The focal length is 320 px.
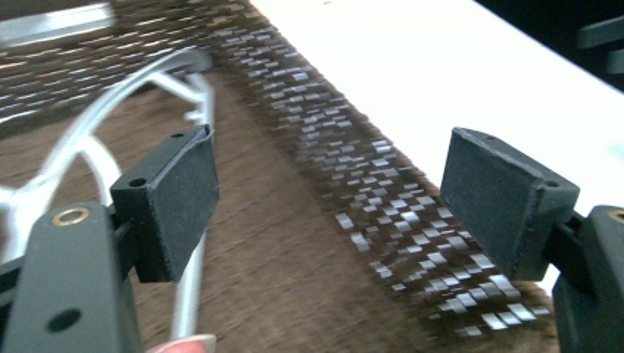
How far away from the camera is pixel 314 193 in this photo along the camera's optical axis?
29.7cm

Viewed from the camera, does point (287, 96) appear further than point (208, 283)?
Yes

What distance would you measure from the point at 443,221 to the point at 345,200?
0.095 meters

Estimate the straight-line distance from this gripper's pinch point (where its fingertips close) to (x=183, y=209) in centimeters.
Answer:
4.7

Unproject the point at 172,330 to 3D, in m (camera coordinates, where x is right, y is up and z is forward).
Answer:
(-0.095, -0.105, 0.216)

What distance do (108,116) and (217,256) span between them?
17.8cm

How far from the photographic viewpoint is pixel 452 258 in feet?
0.626

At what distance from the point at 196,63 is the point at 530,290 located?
1.158 ft

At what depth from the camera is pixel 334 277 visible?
259mm

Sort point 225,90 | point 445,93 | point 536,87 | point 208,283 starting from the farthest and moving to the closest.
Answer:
point 536,87 > point 445,93 > point 225,90 > point 208,283

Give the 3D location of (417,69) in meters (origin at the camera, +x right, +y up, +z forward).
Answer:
(0.147, 0.150, 0.446)

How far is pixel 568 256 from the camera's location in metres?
0.071

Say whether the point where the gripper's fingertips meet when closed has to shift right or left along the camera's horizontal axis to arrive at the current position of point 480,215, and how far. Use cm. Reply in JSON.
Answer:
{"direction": "right", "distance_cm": 4.5}

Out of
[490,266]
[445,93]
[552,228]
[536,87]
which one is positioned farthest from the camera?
[536,87]

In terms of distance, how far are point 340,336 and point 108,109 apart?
0.967 feet

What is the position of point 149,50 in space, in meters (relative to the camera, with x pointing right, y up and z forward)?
(-0.161, 0.125, 0.314)

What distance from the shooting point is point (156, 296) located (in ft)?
0.743

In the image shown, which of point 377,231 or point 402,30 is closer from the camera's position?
point 377,231

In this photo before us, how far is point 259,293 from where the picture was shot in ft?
0.792

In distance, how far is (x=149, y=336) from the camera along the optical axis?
21.2 cm

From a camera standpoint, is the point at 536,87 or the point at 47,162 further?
the point at 536,87

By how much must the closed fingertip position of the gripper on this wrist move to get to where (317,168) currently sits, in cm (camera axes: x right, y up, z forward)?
(0.0, 0.3, 17.2)

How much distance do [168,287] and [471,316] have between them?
0.207m

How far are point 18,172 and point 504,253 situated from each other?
34.0 cm

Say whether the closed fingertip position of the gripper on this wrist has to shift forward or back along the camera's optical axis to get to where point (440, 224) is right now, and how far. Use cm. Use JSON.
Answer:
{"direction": "forward", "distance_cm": 7.9}

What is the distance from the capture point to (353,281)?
0.259 meters

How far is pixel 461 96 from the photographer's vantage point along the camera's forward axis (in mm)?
430
